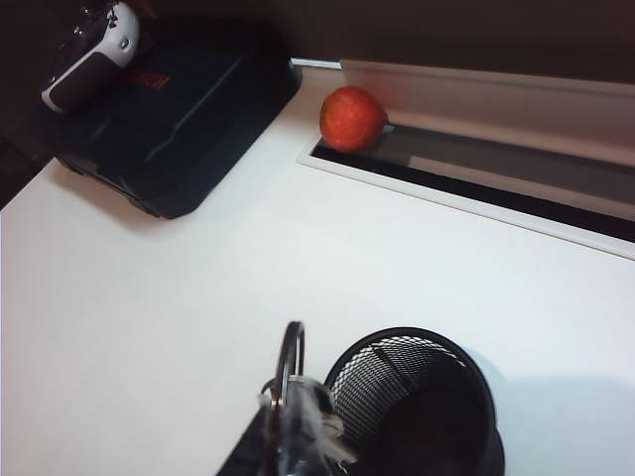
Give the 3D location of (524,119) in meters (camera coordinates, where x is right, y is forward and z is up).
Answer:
(0.187, 0.421, 0.109)

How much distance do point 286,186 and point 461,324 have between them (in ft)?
0.86

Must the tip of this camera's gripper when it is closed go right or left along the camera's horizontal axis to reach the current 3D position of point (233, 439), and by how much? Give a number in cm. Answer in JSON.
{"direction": "left", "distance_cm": 6.3}

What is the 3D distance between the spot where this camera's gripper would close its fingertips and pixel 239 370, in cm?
32.3

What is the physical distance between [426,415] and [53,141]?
23.36 inches

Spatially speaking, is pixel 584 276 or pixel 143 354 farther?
pixel 143 354

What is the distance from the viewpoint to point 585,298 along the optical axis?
321mm

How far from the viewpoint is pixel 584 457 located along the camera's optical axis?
269mm

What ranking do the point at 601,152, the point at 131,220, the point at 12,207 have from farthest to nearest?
the point at 12,207 → the point at 131,220 → the point at 601,152

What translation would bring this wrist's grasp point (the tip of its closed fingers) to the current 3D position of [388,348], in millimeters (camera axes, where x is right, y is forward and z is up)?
(47, 168, -28)

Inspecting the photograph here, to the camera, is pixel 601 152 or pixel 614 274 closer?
pixel 614 274

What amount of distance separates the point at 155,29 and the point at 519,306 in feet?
2.23

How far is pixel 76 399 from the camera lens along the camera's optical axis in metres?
0.46

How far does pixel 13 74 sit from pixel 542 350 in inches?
57.50

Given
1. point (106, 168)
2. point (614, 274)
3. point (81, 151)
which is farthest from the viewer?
point (81, 151)

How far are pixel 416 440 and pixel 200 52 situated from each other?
1.745ft

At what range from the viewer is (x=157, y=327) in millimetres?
472

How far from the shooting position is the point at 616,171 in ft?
1.21

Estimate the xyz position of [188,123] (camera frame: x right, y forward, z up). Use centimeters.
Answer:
(-15.3, 51.3, 12.8)

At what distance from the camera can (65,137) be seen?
0.61 metres

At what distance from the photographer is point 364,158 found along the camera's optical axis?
1.631 feet

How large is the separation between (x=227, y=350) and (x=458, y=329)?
0.21m

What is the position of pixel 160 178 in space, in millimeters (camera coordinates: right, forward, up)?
(-183, 509, 66)

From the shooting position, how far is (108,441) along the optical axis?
0.41m

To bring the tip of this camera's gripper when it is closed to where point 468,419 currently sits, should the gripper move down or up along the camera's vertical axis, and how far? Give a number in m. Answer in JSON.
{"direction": "down", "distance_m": 0.085}

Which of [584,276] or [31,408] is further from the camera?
[31,408]

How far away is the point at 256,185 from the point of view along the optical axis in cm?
54.6
